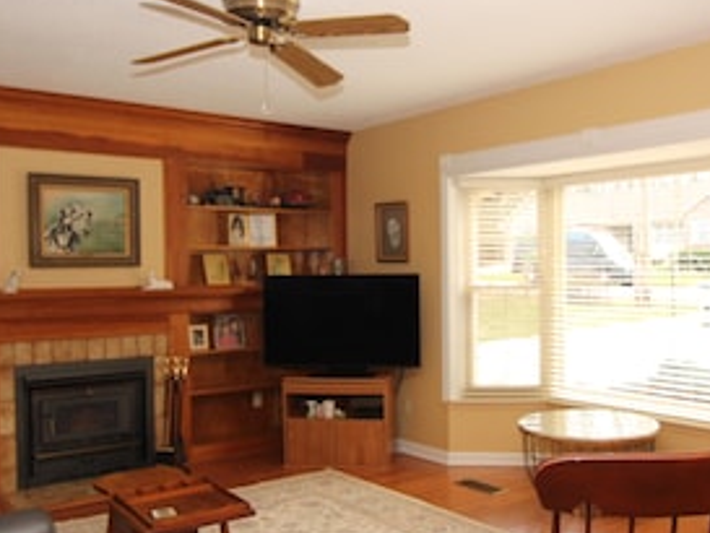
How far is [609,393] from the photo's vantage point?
16.3ft

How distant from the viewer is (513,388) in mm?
5391

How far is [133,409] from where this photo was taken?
5415 mm

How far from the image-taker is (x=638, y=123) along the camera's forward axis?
4163 mm

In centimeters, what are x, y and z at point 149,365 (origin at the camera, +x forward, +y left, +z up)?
(545, 142, -71)

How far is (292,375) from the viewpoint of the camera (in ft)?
19.8

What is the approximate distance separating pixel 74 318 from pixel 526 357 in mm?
3090

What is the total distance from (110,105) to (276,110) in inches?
43.7

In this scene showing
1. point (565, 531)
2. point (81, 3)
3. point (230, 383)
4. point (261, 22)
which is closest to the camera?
point (261, 22)

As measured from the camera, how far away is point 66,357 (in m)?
5.14

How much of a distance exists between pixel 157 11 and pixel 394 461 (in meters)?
3.50

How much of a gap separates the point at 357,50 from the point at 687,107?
1737mm

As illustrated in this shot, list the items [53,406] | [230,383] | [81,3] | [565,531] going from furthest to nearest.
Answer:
[230,383] → [53,406] → [565,531] → [81,3]

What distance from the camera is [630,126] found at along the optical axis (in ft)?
13.8

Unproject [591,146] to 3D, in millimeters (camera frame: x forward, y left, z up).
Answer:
(4417, -1384, 685)

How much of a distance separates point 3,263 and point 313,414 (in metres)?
2.27

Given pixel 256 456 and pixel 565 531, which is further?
pixel 256 456

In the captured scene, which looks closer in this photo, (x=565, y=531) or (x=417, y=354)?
(x=565, y=531)

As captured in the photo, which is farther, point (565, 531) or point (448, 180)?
point (448, 180)

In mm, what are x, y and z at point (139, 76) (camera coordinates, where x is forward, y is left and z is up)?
(4666, 1245, 1097)

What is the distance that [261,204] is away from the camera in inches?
241

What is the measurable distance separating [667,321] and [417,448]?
2.06 meters

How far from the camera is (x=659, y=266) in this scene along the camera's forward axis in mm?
4723
